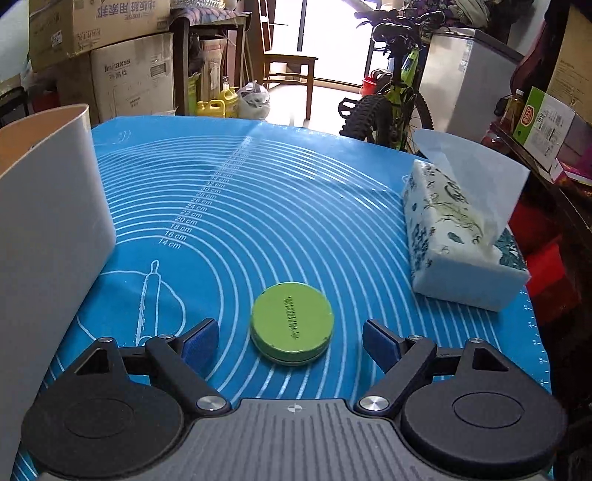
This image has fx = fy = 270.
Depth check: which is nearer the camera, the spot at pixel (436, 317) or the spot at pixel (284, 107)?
spot at pixel (436, 317)
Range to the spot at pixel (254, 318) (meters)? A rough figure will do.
0.16
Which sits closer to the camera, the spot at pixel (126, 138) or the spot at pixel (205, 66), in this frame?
spot at pixel (126, 138)
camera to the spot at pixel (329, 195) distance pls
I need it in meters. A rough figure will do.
0.27
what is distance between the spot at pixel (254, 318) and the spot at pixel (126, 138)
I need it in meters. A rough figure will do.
0.39
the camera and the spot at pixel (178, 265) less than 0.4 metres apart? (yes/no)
yes
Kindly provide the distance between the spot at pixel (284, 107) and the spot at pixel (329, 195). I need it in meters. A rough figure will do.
1.80
